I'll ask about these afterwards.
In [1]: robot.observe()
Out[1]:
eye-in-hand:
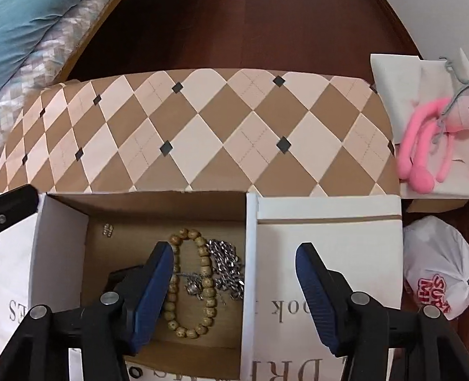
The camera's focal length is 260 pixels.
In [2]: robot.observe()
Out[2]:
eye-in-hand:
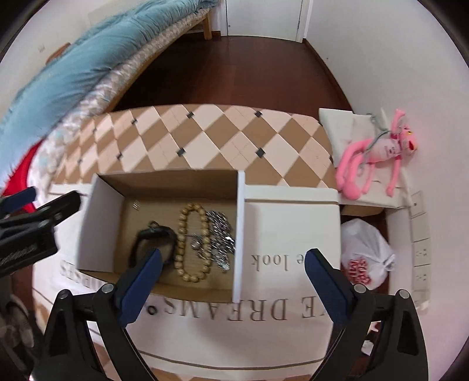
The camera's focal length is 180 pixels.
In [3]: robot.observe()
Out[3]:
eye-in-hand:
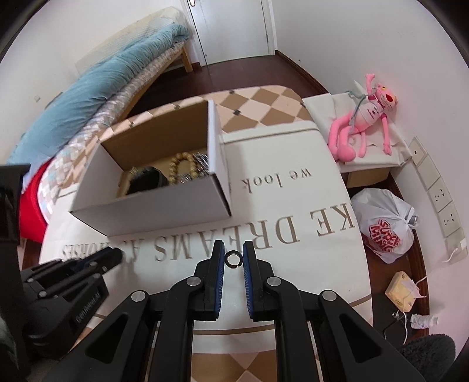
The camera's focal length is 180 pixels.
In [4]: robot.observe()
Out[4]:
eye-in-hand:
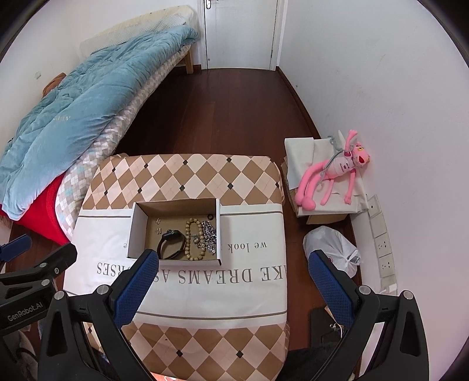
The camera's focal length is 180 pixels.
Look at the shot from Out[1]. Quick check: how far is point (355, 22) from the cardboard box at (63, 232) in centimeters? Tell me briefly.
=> About 136.7 cm apart.
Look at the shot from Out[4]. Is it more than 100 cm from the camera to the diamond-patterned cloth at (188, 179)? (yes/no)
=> no
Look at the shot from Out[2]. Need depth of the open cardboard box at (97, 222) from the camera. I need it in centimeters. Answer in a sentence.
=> The open cardboard box at (97, 222) sits about 17.8 cm away.
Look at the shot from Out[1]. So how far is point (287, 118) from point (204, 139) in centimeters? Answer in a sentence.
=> The distance is about 9.0 cm.
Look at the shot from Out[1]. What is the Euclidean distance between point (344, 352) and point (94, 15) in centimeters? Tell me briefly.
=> roughly 77.9 cm
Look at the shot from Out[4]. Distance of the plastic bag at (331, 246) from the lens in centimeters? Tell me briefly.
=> Maybe 68.2 cm.
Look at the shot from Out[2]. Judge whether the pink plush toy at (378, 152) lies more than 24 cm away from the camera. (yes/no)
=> yes
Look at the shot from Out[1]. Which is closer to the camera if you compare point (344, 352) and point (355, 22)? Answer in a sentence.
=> Point (344, 352) is in front.
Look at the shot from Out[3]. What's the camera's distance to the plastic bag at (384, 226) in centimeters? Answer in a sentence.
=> I'd say 39.3 cm.
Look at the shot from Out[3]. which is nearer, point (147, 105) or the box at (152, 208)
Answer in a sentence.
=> It's the box at (152, 208).
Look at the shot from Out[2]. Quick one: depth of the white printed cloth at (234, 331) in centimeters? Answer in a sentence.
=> That's 17.6 cm.
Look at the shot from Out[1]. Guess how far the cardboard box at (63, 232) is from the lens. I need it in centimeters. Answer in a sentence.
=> I'd estimate 20.3 cm.
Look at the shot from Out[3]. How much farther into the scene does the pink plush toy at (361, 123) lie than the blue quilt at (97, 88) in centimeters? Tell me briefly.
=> Just about 10.3 cm.
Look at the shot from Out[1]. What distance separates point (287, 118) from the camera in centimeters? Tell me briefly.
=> Somewhere near 26.3 cm.
